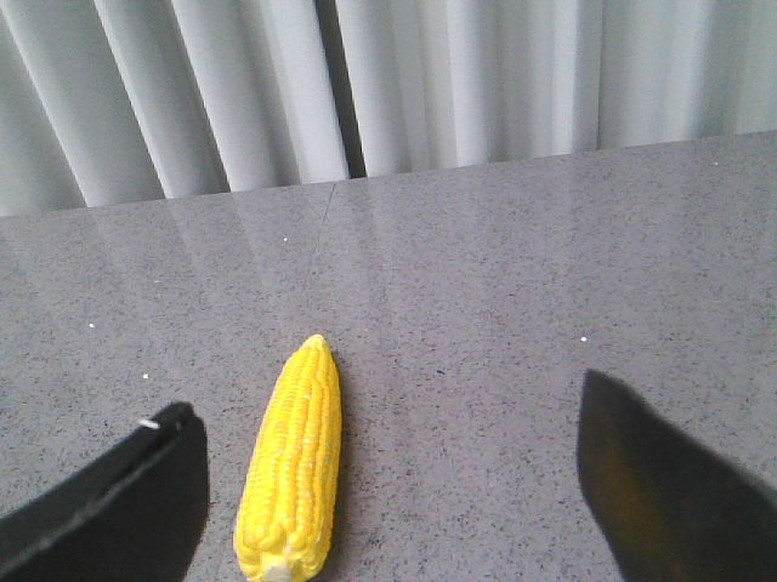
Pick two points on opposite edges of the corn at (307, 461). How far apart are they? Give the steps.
True size ≈ 4.8 cm
Edges: (253, 453), (338, 466)
Apparent size = sqrt((338 - 253)^2 + (466 - 453)^2) = 86 px
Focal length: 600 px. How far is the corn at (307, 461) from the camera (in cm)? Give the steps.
Distance from the camera = focal length * true size / apparent size = 600 * 4.8 / 86 = 33.5 cm
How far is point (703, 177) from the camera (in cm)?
61.5
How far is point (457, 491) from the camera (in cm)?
34.5
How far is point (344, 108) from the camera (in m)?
0.733
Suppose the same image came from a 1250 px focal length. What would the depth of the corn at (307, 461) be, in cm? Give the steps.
Distance from the camera = focal length * true size / apparent size = 1250 * 4.8 / 86 = 69.8 cm
